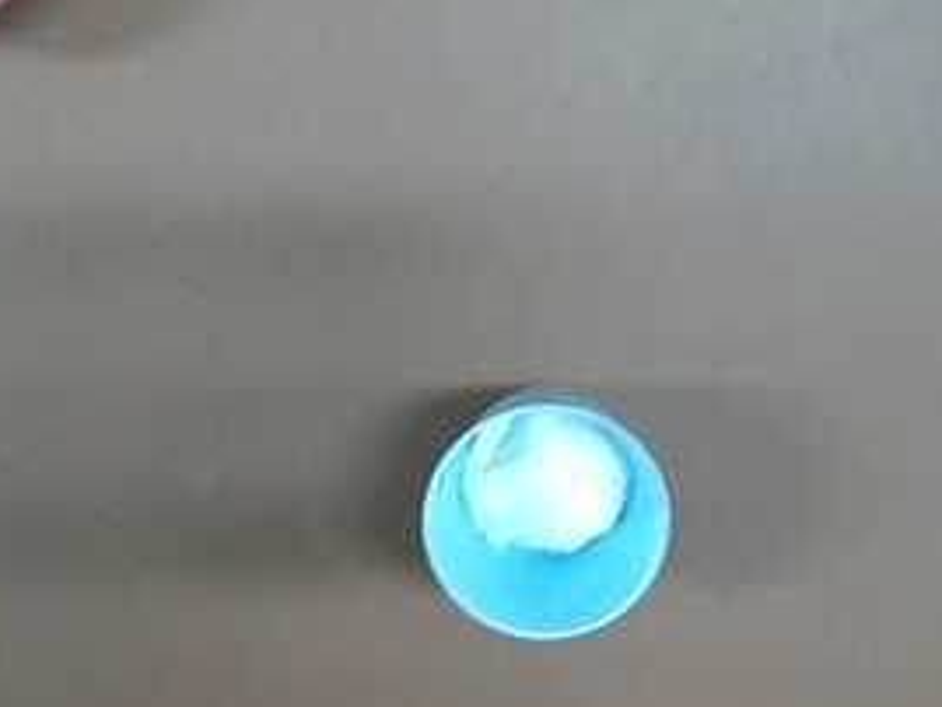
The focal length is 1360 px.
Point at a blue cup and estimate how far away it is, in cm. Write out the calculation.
Pixel: (551, 502)
Edge pixels: (461, 608), (632, 437)
Apparent size = √((632 − 461)² + (608 − 437)²) = 242 px
True size ≈ 8.2 cm
Depth = focal length × true size / apparent size = 1360 × 8.2 / 242 = 46.1 cm
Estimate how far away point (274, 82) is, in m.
0.461
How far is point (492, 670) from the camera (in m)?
0.526
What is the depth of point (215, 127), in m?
0.465
